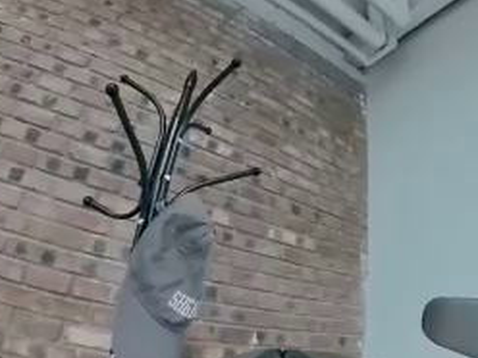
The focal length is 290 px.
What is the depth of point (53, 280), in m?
0.600
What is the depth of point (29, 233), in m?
0.590
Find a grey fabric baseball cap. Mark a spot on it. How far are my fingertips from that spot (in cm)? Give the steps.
Where the fingertips would meet: pixel (299, 344), depth: about 11.0 cm
Grey fabric baseball cap: pixel (160, 297), depth: about 35.6 cm
Ahead = object depth - fingertip depth = 35.6 - 11.0 = 24.6 cm
Right of the fingertips: about -16.2 cm
Down from the fingertips: about 5.9 cm
Straight-line distance = sqrt(ahead^2 + right^2 + down^2) = sqrt(24.6^2 + (-16.2)^2 + 5.9^2) = 30.0 cm
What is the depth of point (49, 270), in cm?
60.0
